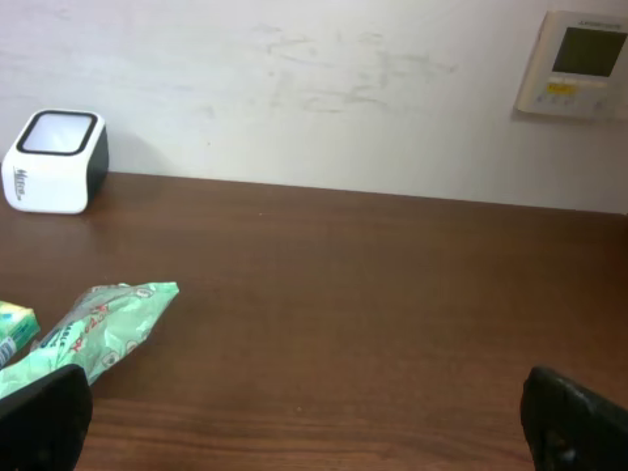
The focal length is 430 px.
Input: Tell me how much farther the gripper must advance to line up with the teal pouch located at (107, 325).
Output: 16.4 cm
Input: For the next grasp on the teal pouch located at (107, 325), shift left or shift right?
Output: left
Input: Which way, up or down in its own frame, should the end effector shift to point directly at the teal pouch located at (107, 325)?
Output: down
